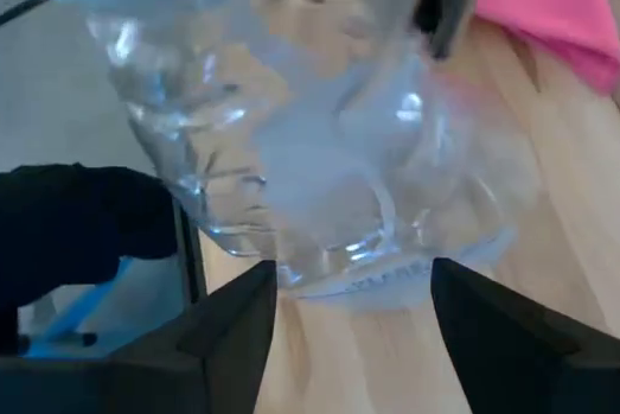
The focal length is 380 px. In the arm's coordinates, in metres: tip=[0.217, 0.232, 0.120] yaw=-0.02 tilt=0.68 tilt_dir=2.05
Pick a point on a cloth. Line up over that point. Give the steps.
Cloth: at (564, 24)
Spot straight below the gripper: (423, 288)
Offset right in the image ≈ 0.091 m
Offset up in the image ≈ 0.151 m
Image right, in the arm's axes = (cos(yaw), sin(yaw)) = (cos(-0.02), sin(-0.02)) = (1.000, -0.020)
Image up, in the arm's axes = (-sin(yaw), cos(yaw)) = (0.020, 1.000)
Move = offset right · image right + offset up · image up = 0.091 · (1.000, -0.020) + 0.151 · (0.020, 1.000) = (0.094, 0.149) m
Target = tip + move = (0.217, 0.232) + (0.094, 0.149) = (0.311, 0.381) m
Length of the move = √(0.094² + 0.149²) = 0.176 m
Lined up already (within 0.02 m)? 0.176 ≥ 0.02, so no
